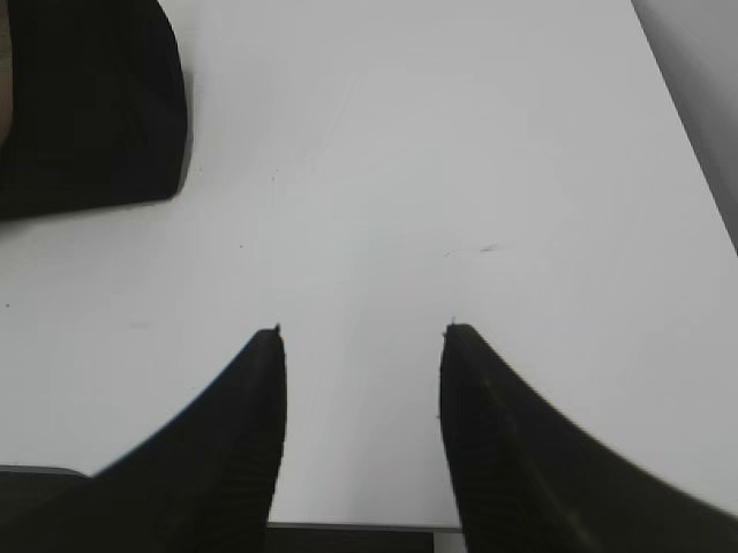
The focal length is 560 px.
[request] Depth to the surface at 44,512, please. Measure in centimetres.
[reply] 6.1 centimetres
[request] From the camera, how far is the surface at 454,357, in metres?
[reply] 0.106 metres
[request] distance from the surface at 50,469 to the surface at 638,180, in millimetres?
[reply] 424 millimetres
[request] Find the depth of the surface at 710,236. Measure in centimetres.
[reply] 39.6 centimetres
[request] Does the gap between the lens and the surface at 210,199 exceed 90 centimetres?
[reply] no
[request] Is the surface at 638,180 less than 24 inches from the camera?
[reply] yes
